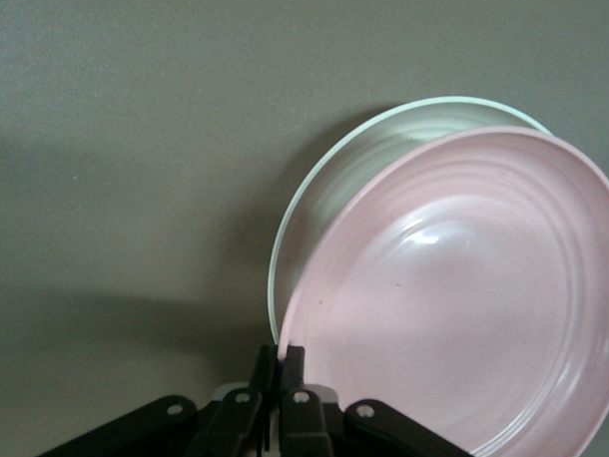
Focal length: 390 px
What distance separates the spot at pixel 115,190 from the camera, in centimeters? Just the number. 19.1
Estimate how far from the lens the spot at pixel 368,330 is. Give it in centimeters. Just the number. 18.1
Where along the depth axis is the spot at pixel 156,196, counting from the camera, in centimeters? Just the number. 19.5
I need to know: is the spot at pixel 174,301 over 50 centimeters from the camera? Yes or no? No.
